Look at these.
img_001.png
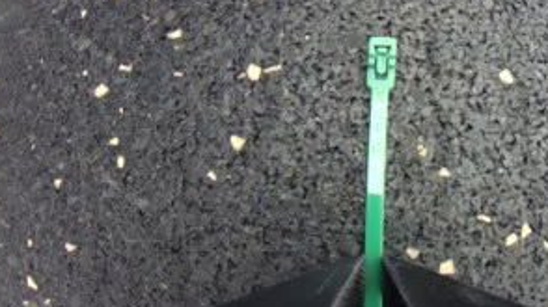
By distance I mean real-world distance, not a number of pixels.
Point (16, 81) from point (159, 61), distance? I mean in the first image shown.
About 7 cm.

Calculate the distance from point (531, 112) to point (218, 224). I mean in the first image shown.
About 10 cm.

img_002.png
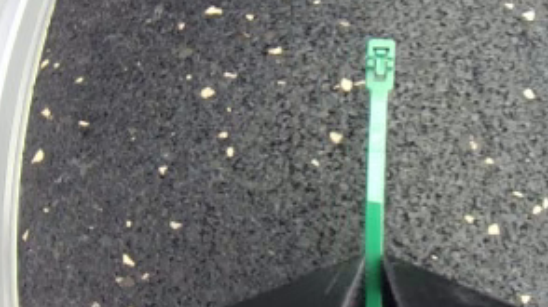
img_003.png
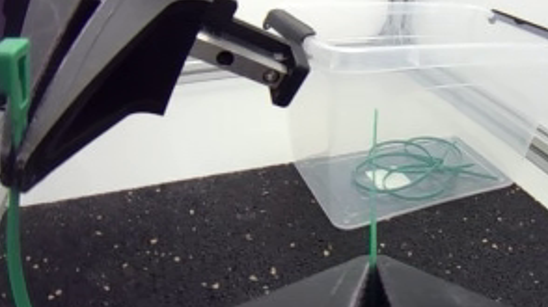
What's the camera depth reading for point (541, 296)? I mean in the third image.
About 29 cm.

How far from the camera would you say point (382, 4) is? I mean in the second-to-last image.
About 17 cm.

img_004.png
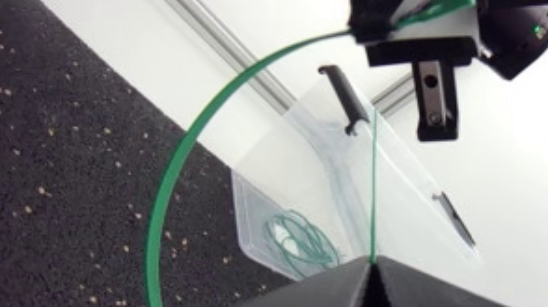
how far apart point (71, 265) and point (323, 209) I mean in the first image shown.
About 9 cm.

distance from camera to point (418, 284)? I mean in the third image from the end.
About 7 cm.

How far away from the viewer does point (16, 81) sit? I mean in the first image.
About 15 cm.

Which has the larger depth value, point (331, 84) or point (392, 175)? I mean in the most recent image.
Point (331, 84).

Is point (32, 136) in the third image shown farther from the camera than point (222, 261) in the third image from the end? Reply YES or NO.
NO.

